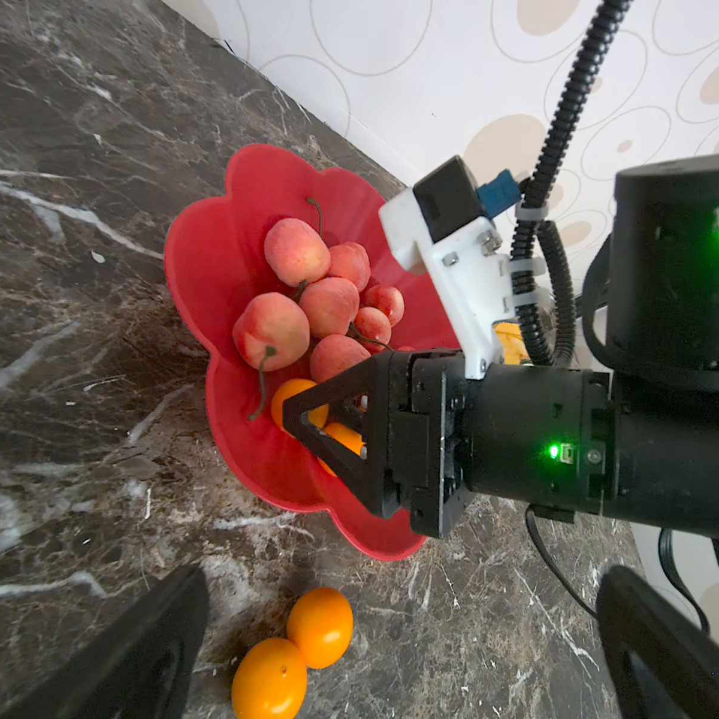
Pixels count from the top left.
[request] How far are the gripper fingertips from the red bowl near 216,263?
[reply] The gap between the jaw tips and the red bowl is about 7.4 inches.
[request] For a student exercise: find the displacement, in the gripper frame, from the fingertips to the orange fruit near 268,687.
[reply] To bring the fingertips to the orange fruit near 268,687, the gripper must move 2.2 inches left, 4.2 inches down and 1.3 inches forward.
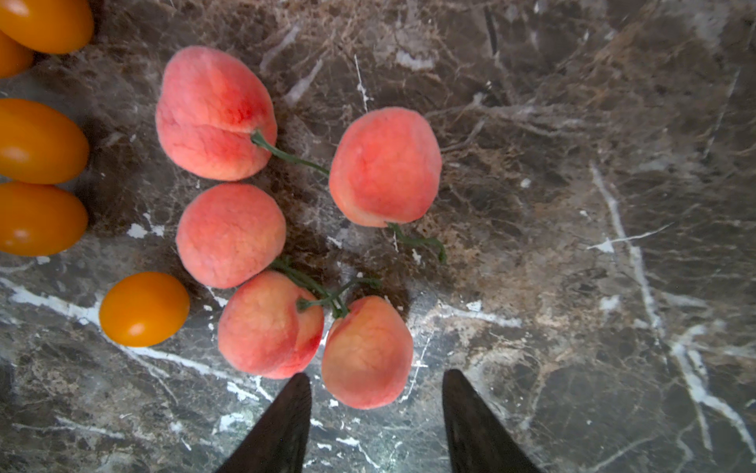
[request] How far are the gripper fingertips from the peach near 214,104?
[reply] The gap between the jaw tips and the peach near 214,104 is about 4.2 inches.
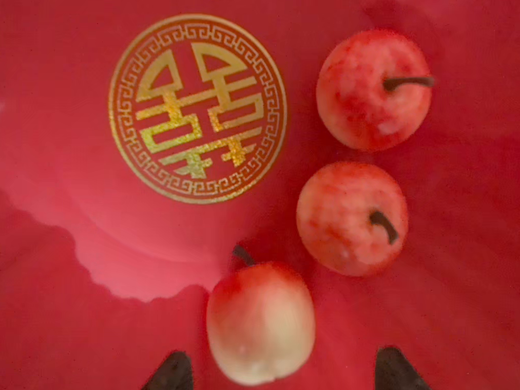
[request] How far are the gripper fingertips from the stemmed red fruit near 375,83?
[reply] The gap between the jaw tips and the stemmed red fruit near 375,83 is about 3.1 inches.
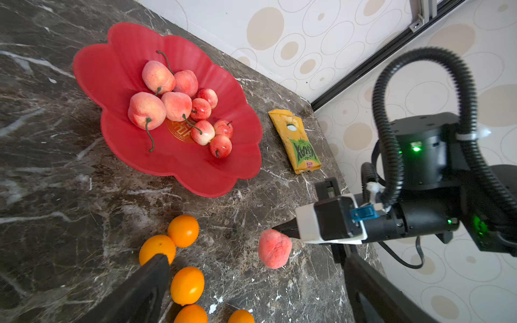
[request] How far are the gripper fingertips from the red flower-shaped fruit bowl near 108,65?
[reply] The gap between the jaw tips and the red flower-shaped fruit bowl is about 10.1 inches.
